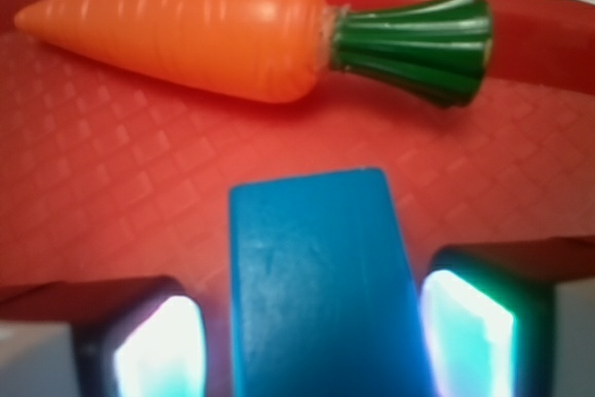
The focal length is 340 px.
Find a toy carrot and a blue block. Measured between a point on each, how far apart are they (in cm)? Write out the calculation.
Toy carrot: at (250, 32), depth: about 6.9 cm
Blue block: at (330, 344), depth: about 5.3 cm
Offset across the image: about 5.8 cm
Depth offset = 6.9 - 5.3 = 1.6 cm
Total distance = sqrt(offset across the image^2 + depth offset^2) = sqrt(5.8^2 + 1.6^2) = 6.0 cm
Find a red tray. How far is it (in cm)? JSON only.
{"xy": [121, 164], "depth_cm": 8.2}
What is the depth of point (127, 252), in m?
0.073
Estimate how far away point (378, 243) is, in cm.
5.9
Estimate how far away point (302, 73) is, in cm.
7.3
